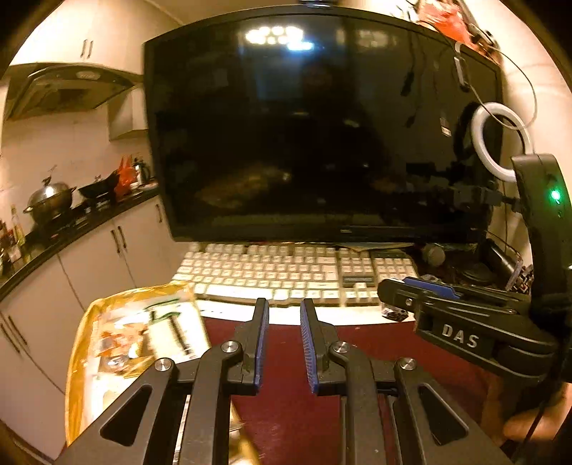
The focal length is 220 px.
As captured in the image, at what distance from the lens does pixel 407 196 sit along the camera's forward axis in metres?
0.357

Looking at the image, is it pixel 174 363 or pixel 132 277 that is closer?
pixel 174 363

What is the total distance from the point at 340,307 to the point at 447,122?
385mm

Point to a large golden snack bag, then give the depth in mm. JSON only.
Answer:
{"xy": [143, 339], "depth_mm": 215}

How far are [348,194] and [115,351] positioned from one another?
0.434m

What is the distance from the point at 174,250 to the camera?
1.486m

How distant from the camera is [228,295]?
324 millimetres

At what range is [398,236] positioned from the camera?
1.319 feet

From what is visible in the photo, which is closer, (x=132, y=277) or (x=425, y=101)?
(x=425, y=101)

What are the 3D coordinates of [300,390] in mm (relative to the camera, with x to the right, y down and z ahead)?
(19, 158, 204)

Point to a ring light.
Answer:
[501,139]

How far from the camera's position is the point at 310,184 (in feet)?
1.197

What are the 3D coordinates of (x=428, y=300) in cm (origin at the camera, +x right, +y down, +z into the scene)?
(8.2, 3.0, 10.1)

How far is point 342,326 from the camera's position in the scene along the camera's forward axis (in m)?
0.288

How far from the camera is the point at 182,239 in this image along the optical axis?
1.446 feet

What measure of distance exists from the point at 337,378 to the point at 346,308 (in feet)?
0.858

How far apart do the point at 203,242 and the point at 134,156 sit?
176.3 cm

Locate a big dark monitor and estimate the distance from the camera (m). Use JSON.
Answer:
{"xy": [322, 136], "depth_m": 0.319}

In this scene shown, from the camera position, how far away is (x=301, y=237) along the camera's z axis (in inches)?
16.37

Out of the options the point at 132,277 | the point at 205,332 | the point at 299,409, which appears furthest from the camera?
the point at 132,277
